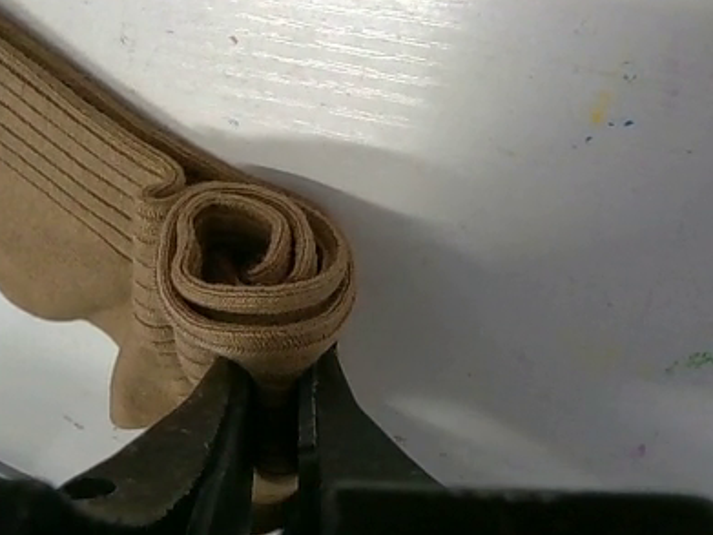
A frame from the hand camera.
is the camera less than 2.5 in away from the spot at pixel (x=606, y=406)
No
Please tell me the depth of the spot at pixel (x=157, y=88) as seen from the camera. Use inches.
It's 5.3 in away.
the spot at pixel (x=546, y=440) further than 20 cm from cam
No
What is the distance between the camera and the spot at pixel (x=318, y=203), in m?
Looks like 0.139 m.
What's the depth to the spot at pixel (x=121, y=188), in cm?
About 15.0 cm.
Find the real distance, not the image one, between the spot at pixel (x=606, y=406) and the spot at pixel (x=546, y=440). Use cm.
The distance is about 2.0 cm.
